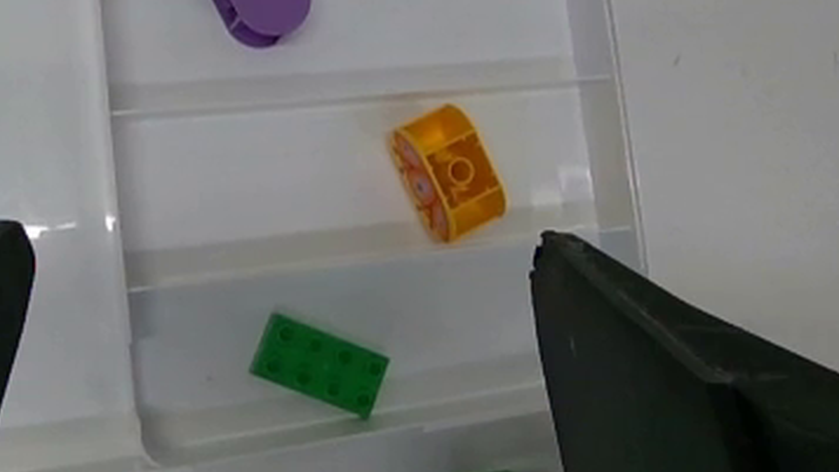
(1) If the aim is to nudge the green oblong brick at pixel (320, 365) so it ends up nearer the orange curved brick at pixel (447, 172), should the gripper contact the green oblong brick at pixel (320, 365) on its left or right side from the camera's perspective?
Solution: left
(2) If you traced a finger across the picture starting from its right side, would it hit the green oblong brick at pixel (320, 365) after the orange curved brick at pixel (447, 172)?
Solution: yes
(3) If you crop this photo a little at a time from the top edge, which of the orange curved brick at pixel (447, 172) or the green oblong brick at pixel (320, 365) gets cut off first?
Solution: the orange curved brick
